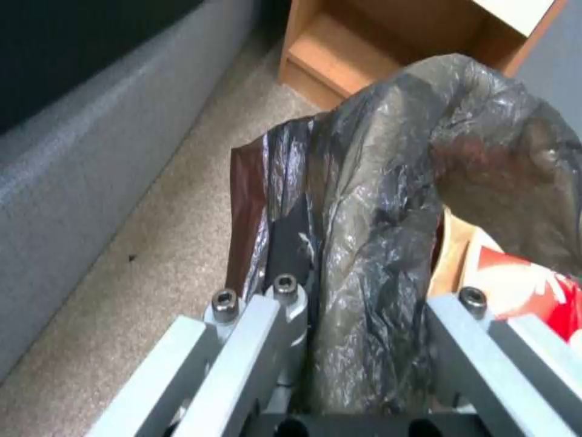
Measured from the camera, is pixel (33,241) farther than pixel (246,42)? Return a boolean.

False

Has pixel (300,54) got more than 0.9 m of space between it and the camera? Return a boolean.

False

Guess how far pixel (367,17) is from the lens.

0.747 m

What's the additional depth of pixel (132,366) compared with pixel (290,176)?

0.214 m

